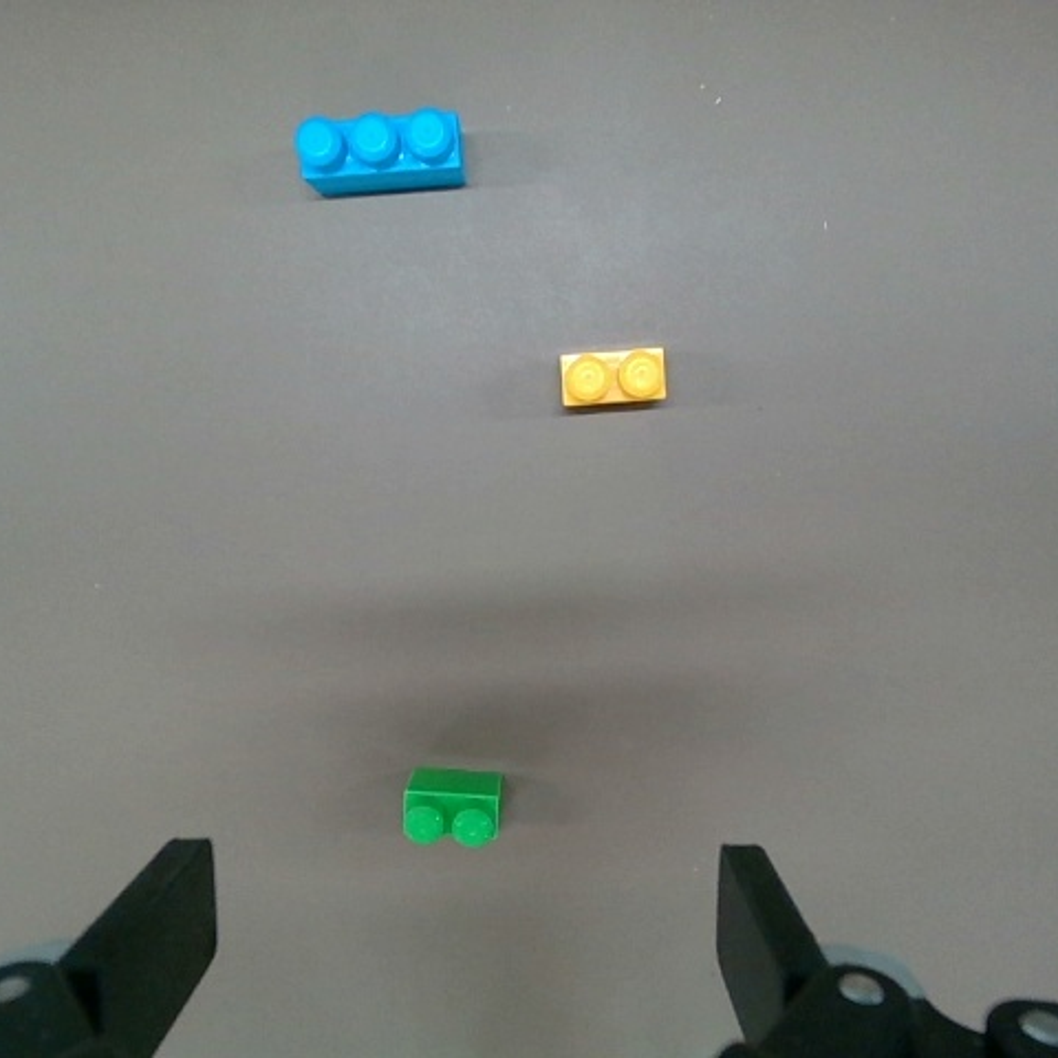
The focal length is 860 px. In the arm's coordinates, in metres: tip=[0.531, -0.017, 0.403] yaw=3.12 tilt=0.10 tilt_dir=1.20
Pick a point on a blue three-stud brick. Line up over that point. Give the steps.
Blue three-stud brick: pixel (382, 150)
Spot straight below the gripper: (530, 518)
Offset right in the picture ≈ -0.080 m
Offset up in the picture ≈ 0.222 m
Picture right, in the arm's axes = (cos(yaw), sin(yaw)) = (cos(3.12), sin(3.12)) = (-1.000, 0.022)
Picture up, in the arm's axes = (-sin(yaw), cos(yaw)) = (-0.022, -1.000)
Move = offset right × picture right + offset up × picture up = -0.080 × (-1.000, 0.022) + 0.222 × (-0.022, -1.000) = (0.075, -0.224) m
New position = tip + move = (0.531, -0.017) + (0.075, -0.224) = (0.606, -0.241) m
Distance to move = √(0.075² + (-0.224)²) = 0.236 m
Lined up before moving (within 0.02 m)? 0.236 ≥ 0.02, so no
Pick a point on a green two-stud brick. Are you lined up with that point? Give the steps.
Green two-stud brick: pixel (452, 810)
Spot straight below the gripper: (530, 518)
Offset right in the picture ≈ -0.056 m
Offset up in the picture ≈ -0.190 m
Picture right, in the arm's axes = (cos(yaw), sin(yaw)) = (cos(3.12), sin(3.12)) = (-1.000, 0.022)
Picture up, in the arm's axes = (-sin(yaw), cos(yaw)) = (-0.022, -1.000)
Move = offset right × picture right + offset up × picture up = -0.056 × (-1.000, 0.022) + (-0.190) × (-0.022, -1.000) = (0.060, 0.189) m
New position = tip + move = (0.531, -0.017) + (0.060, 0.189) = (0.591, 0.172) m
Distance to move = √(0.060² + 0.189²) = 0.198 m
Lined up (within 0.02 m)? 0.198 ≥ 0.02, so no
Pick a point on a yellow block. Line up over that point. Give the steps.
Yellow block: pixel (613, 380)
Spot straight below the gripper: (530, 518)
Offset right in the picture ≈ 0.053 m
Offset up in the picture ≈ 0.089 m
Picture right, in the arm's axes = (cos(yaw), sin(yaw)) = (cos(3.12), sin(3.12)) = (-1.000, 0.022)
Picture up, in the arm's axes = (-sin(yaw), cos(yaw)) = (-0.022, -1.000)
Move = offset right × picture right + offset up × picture up = 0.053 × (-1.000, 0.022) + 0.089 × (-0.022, -1.000) = (-0.055, -0.088) m
New position = tip + move = (0.531, -0.017) + (-0.055, -0.088) = (0.476, -0.105) m
Distance to move = √((-0.055)² + (-0.088)²) = 0.104 m
Lined up before moving (within 0.02 m)? 0.104 ≥ 0.02, so no
